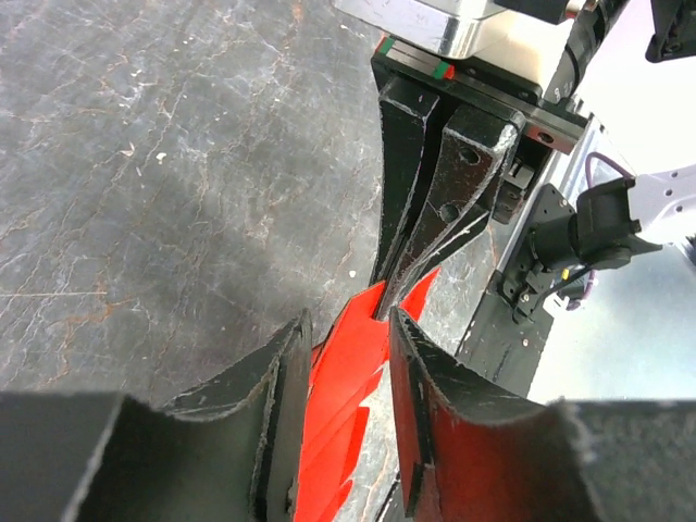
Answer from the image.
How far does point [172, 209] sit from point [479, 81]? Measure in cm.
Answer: 28.7
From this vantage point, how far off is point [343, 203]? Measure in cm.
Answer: 43.8
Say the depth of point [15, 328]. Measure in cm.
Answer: 29.1
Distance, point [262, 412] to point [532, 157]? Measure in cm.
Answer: 16.1
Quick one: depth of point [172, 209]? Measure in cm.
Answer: 35.6
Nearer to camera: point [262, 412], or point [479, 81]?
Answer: point [262, 412]
